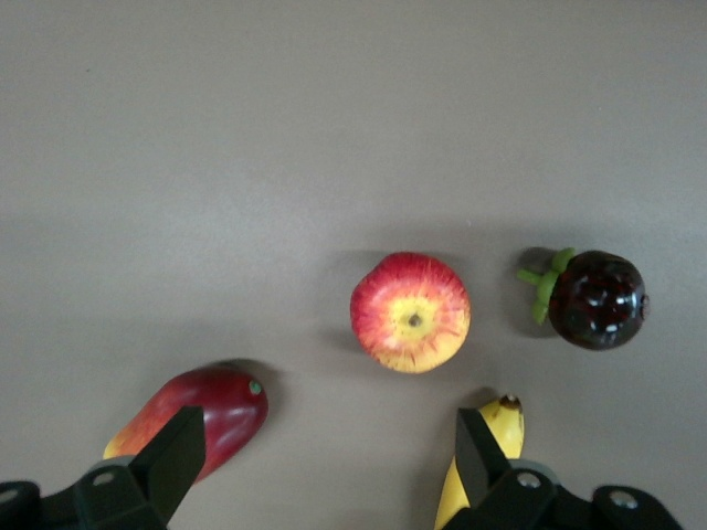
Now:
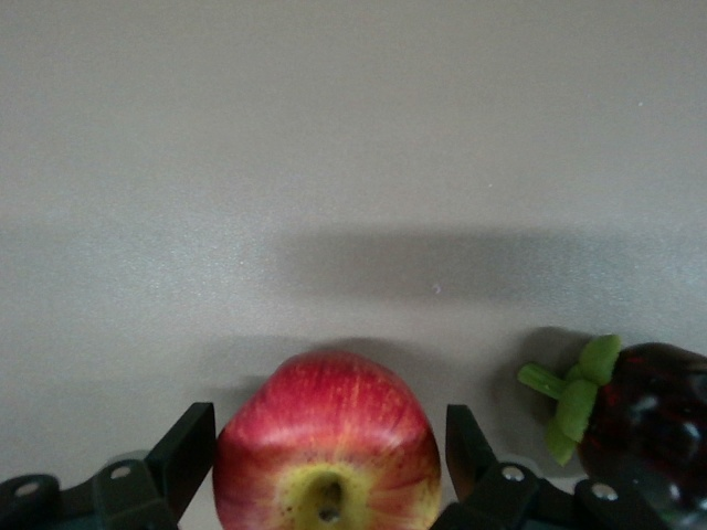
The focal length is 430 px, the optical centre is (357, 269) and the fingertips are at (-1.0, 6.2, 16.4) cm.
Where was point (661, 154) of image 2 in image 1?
[611, 140]
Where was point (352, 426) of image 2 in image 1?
[428, 280]
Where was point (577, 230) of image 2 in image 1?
[556, 187]
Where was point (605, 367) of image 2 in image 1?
[564, 263]
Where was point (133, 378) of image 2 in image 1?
[286, 273]
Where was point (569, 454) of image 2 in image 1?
[543, 313]
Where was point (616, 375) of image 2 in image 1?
[569, 267]
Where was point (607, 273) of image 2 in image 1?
[574, 214]
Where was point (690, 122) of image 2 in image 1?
[631, 120]
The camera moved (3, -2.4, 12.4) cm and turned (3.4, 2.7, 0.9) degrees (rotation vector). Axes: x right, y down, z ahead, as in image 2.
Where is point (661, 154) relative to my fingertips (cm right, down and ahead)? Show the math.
Match in image 1: (611, 140)
Lens distortion: small
Corrected for the turn = (611, 140) rotated by (-3.4, -2.7, -0.9) degrees = (579, 167)
Disparity in x = 579 − 661 = -82 px
Pixels from centre = 579 − 357 = 222 px
Depth = (focal length × move right − pixels from centre × move ahead) / disparity = (430 × 3 − 222 × 12.4) / (-82) = (1290 − 2752.8) / (-82) = -1462.8 / (-82) = 17.8 cm
Right of the camera ≈ 12.8 cm
Down from the camera ≈ -4.9 cm
From the fingertips = (right, down, depth) − fingertips = (12.8, -4.9, 17.8) − (-1.0, 6.2, 16.4) = (13.8, -11.1, 1.4) cm
Between the fingers? no
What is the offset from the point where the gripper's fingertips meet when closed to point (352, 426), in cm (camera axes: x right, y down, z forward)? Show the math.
Match in image 1: (428, 280)
Lens distortion: small
Corrected for the turn = (428, 280) rotated by (-3.4, -2.7, -0.9) degrees = (408, 304)
Disparity in y = 304 − 426 = -122 px
Pixels from centre = 304 − 269 = 35 px
Depth = (focal length × move down − pixels from centre × move ahead) / disparity = (430 × (-2.4) − 35 × 12.4) / (-122) = (-1032 − 434) / (-122) = -1466 / (-122) = 12.0 cm
Right of the camera = (x − centre x) × depth / focal length = (352 − 357) × 12.0 / 430 = -0.1 cm
Down from the camera = (y − centre y) × depth / focal length = (426 − 269) × 12.0 / 430 = 4.4 cm
From the fingertips = (right, down, depth) − fingertips = (-0.1, 4.4, 12.0) − (-1.0, 6.2, 16.4) = (0.9, -1.8, -4.4) cm
Between the fingers? no
